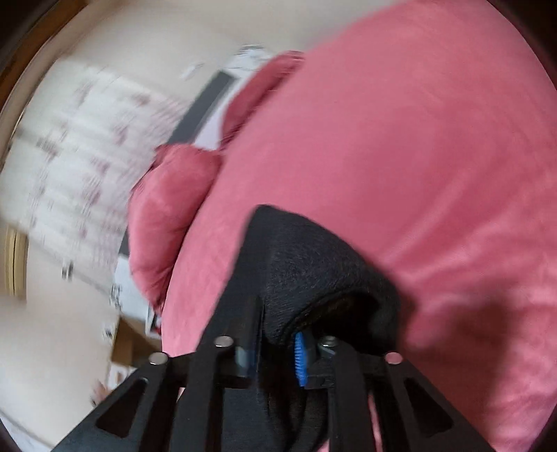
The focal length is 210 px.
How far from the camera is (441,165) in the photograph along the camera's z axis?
0.458 ft

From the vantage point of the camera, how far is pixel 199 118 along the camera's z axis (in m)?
1.63

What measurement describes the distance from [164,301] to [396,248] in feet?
3.89

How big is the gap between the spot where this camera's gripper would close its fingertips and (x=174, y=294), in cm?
84.1

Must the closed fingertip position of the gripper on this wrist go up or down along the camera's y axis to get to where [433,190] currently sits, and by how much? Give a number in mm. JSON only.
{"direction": "up", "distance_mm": 81}

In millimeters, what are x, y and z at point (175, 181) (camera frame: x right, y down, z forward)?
(-523, -320, 1009)

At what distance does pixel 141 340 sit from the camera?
1830mm

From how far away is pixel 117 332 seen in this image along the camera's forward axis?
5.141 ft

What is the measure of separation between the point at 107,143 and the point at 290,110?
179.5 cm

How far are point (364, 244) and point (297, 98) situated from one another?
58.1cm

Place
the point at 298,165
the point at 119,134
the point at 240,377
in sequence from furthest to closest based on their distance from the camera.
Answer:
the point at 119,134 > the point at 298,165 > the point at 240,377

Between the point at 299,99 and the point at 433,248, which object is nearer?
the point at 433,248

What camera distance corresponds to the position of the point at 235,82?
165.2cm

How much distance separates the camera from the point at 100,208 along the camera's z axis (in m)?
1.42

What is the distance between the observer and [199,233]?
2.629ft

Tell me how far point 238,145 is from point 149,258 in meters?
0.74

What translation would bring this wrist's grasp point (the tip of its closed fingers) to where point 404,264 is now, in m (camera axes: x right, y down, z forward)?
(0.105, -0.018, 0.019)

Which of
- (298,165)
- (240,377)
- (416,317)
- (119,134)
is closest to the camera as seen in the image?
(240,377)

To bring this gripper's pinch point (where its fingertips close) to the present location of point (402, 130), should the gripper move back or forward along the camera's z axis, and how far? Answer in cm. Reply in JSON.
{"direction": "forward", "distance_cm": 6.0}

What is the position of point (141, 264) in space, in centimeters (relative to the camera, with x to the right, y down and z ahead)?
(-71.5, 12.2, 98.7)

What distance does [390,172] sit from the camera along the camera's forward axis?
0.19m

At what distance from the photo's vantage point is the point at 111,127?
4.234ft

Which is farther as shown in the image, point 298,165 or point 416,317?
point 298,165

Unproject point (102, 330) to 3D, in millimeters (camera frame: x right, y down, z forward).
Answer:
(-1825, 949, 1558)

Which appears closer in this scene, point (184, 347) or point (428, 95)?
point (428, 95)

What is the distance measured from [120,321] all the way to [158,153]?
173.1 cm

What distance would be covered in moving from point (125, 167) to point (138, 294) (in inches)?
46.49
